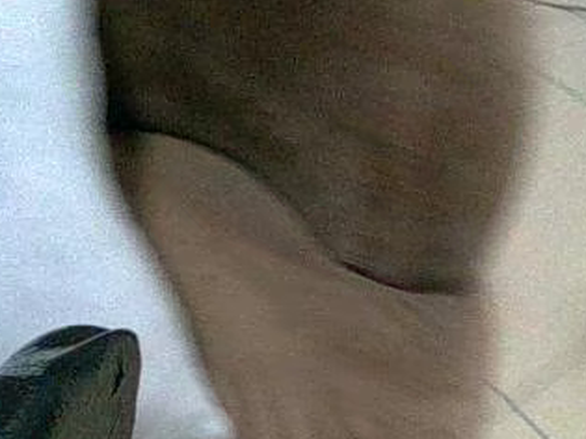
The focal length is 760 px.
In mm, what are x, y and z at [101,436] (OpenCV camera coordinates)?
(-22, 25, 87)

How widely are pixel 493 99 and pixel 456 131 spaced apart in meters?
0.029

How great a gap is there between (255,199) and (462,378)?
0.191 meters

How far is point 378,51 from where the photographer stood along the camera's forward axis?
410 mm

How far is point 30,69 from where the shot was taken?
1.472 ft

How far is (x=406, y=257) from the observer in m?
0.486

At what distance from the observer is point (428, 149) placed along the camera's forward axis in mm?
424

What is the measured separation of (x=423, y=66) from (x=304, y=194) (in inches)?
5.05

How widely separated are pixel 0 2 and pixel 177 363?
23.6 cm

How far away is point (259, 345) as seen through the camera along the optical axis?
458mm

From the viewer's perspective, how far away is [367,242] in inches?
18.97

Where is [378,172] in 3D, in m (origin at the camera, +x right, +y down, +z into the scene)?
(0.050, -0.027, 0.443)

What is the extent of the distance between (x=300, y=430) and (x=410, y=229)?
13.9 centimetres

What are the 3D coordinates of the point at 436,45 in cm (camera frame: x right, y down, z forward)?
(7.5, -9.0, 40.1)

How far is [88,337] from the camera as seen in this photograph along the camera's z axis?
0.309 ft

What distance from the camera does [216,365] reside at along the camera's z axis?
1.449ft

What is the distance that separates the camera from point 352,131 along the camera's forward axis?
43.8 cm

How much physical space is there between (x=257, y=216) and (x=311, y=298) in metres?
0.080
